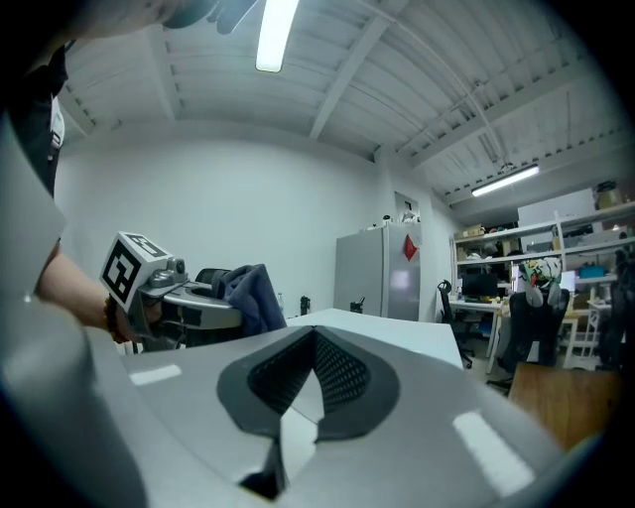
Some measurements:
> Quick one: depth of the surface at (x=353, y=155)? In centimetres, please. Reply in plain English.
The distance from the camera to the surface at (x=353, y=155) is 174.6 centimetres.
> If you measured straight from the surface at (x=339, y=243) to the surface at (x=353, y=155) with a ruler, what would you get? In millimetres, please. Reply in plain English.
The surface at (x=339, y=243) and the surface at (x=353, y=155) are 1302 millimetres apart.
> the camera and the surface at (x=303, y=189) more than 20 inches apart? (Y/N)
Y
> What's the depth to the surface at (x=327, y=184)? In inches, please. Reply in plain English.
The surface at (x=327, y=184) lies at roughly 60.6 inches from the camera.
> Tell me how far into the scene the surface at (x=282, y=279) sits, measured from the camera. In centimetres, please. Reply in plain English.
The surface at (x=282, y=279) sits 126.0 centimetres from the camera.
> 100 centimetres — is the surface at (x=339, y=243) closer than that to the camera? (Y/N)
N
